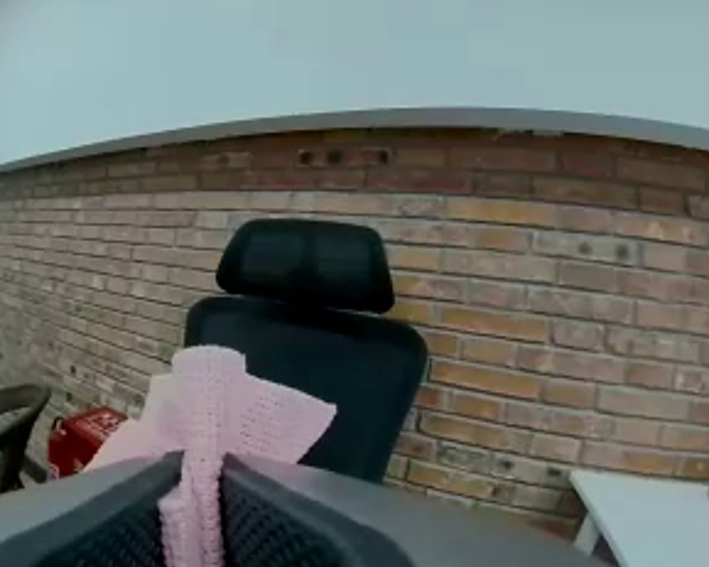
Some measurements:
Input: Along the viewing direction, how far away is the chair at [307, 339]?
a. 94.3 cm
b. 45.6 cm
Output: a
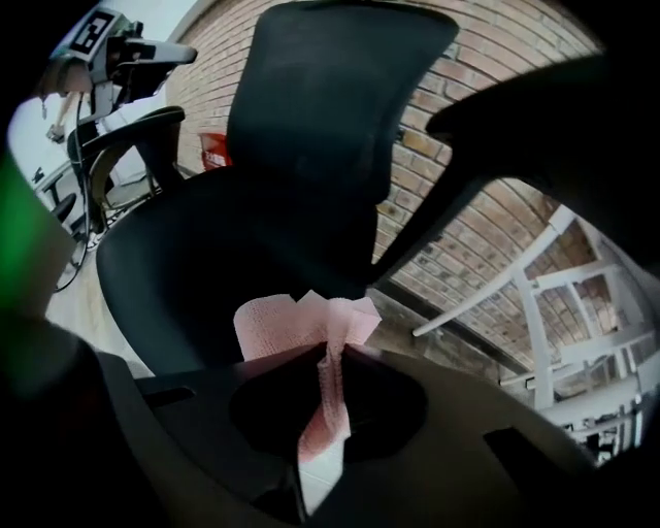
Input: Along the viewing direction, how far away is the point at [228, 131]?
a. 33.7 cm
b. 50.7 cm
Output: a
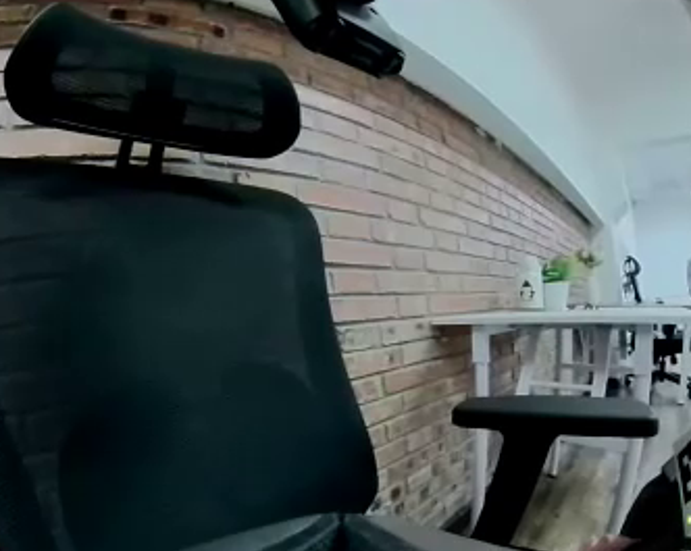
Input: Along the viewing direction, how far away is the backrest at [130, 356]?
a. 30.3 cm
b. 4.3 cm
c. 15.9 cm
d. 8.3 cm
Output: a
